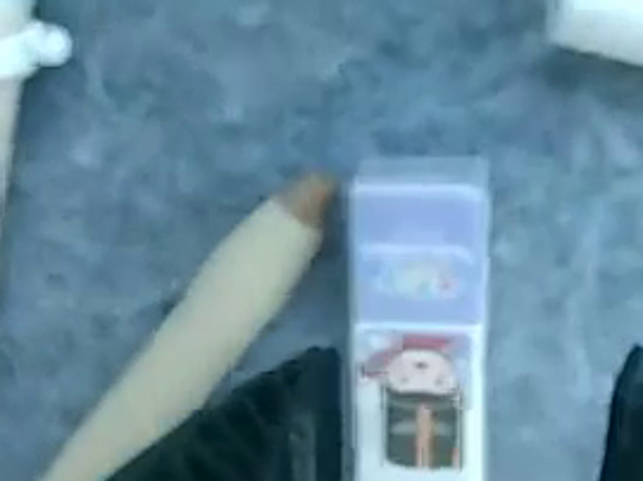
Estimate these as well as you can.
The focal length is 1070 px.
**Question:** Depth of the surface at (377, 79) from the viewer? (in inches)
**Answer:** 5.2 inches

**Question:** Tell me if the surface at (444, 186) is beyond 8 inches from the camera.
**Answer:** nope

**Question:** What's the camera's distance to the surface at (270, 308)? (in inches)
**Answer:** 5.4 inches

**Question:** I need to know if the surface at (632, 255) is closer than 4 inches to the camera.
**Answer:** nope

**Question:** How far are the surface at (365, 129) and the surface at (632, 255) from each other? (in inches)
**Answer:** 1.5 inches

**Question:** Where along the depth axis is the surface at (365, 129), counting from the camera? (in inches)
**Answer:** 5.3 inches

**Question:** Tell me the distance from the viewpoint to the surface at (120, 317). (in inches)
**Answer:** 5.8 inches

